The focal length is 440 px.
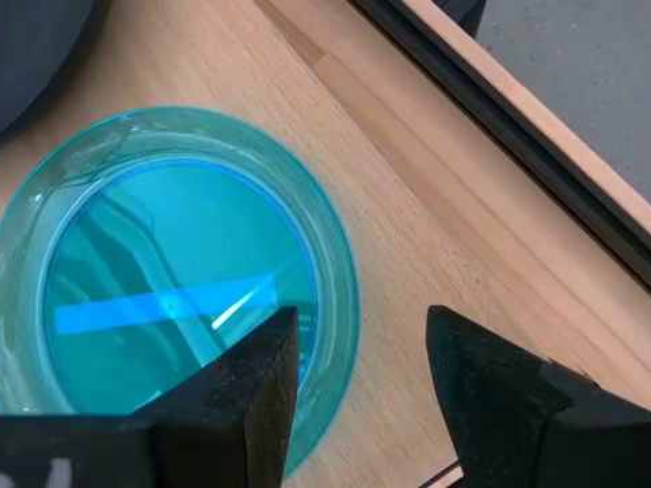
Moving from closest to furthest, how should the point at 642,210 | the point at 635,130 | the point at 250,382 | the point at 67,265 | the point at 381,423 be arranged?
the point at 250,382, the point at 381,423, the point at 67,265, the point at 642,210, the point at 635,130

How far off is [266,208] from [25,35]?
0.135 metres

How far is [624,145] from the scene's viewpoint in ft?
3.509

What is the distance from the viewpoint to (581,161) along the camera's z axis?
0.942 feet

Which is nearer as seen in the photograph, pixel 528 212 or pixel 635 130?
pixel 528 212

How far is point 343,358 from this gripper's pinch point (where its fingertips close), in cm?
6.0

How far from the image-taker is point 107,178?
0.184m

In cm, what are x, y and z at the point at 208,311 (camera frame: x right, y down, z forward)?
(-4.7, 2.7, 17.7)

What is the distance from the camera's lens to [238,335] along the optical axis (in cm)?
17.4

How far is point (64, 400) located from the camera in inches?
7.12

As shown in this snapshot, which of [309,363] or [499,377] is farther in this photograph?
[309,363]

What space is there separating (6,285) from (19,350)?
0.091 ft

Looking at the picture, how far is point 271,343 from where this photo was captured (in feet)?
0.272

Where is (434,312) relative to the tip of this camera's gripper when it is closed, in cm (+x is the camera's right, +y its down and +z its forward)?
(1.6, -0.3, -0.2)

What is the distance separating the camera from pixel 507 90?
0.990 ft

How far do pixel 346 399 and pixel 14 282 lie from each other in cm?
14.6

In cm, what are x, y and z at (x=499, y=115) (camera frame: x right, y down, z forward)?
(11.8, -8.7, 29.8)

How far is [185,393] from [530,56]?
1284 mm

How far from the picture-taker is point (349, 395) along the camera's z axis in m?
0.167

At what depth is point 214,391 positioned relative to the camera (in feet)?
0.210

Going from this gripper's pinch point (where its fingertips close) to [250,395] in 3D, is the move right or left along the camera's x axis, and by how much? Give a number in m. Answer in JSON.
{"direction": "left", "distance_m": 0.022}

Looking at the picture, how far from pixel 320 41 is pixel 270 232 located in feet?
0.735

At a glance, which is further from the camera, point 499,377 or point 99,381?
point 99,381

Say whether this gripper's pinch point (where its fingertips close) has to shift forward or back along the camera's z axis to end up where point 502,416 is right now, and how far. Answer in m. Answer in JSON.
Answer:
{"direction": "back", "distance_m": 0.037}

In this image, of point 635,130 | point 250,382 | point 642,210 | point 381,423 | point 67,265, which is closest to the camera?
point 250,382

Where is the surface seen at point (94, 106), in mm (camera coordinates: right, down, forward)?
(-103, -61, 195)

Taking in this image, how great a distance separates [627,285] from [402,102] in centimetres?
19.7
